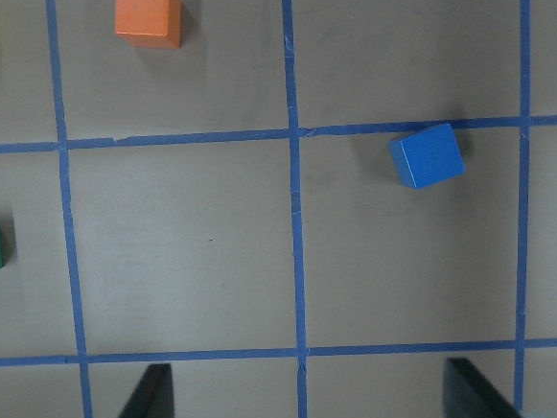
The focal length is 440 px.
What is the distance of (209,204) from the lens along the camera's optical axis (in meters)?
0.474

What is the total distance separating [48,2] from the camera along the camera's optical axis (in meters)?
0.452

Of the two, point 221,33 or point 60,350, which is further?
point 60,350

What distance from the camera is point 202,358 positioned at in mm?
494

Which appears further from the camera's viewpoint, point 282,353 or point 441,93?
point 282,353

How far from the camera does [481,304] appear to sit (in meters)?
0.481

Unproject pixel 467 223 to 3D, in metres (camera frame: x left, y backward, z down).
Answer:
(-0.200, -0.470, 0.016)

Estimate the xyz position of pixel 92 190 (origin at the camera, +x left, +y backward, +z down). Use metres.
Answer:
(0.200, -0.474, -0.020)

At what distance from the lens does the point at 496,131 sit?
45.8 cm

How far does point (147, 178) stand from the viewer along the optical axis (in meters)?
0.471

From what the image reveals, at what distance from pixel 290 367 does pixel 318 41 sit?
35.1cm

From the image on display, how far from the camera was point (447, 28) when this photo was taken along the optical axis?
447mm

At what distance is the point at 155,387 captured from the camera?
127mm

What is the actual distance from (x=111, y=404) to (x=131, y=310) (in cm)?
11.4

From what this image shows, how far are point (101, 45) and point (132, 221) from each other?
0.186 m

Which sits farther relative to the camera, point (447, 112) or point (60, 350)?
point (60, 350)

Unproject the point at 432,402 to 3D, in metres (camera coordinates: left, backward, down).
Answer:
(-0.172, -0.495, 0.215)

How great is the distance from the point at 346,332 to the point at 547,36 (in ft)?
1.211

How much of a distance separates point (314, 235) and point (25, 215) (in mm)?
314

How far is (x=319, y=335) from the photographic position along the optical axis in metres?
0.488

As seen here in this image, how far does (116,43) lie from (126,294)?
267 millimetres
